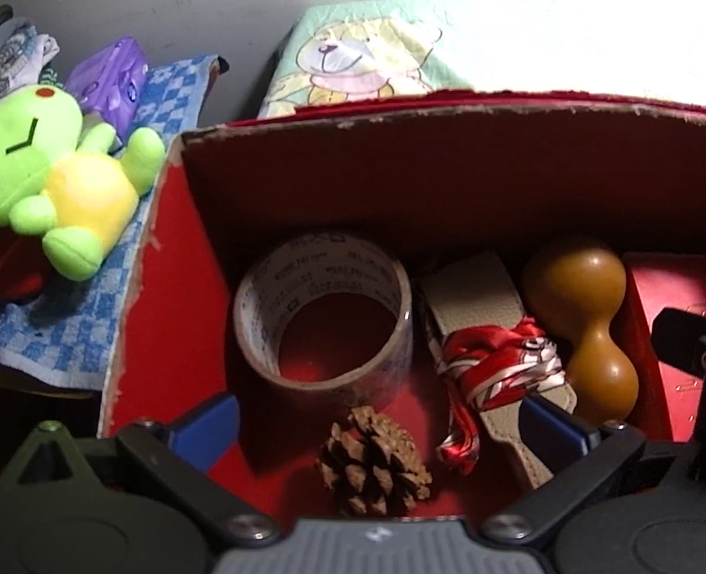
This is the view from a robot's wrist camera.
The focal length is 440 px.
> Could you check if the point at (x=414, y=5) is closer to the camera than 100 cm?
Yep.
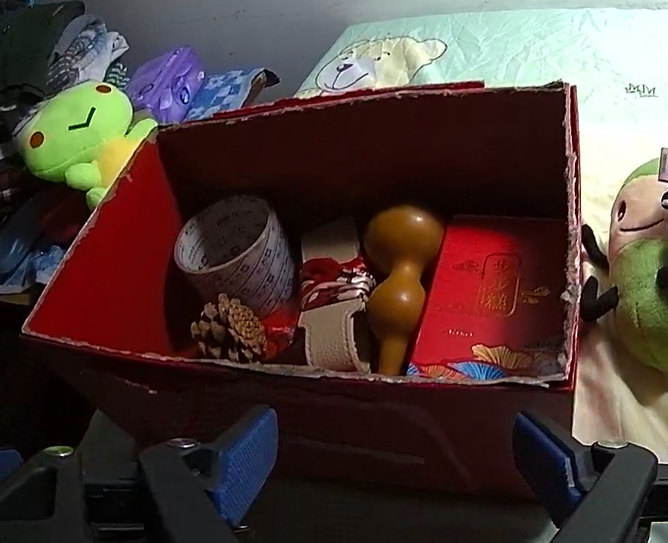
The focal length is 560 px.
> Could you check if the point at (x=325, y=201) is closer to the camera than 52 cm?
Yep.
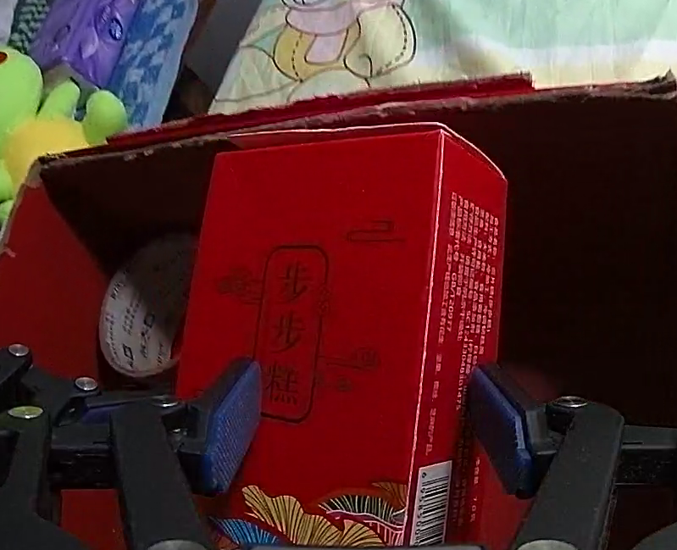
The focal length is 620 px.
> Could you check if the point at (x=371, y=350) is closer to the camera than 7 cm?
Nope.
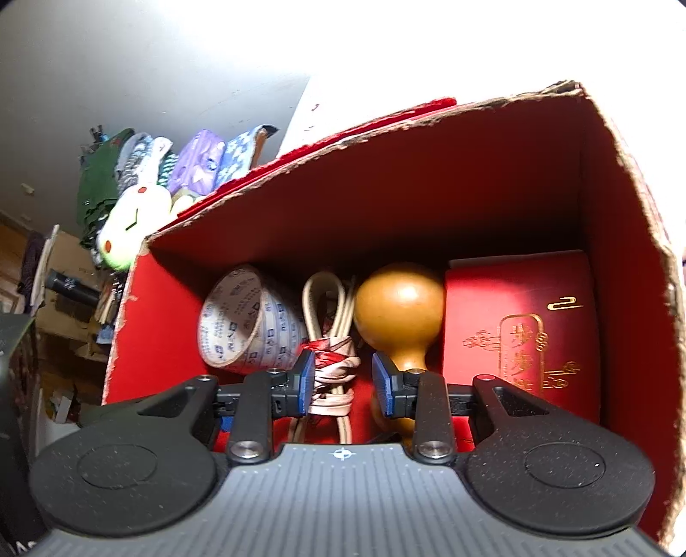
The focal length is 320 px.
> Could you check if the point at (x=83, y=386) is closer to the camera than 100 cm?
Nope.
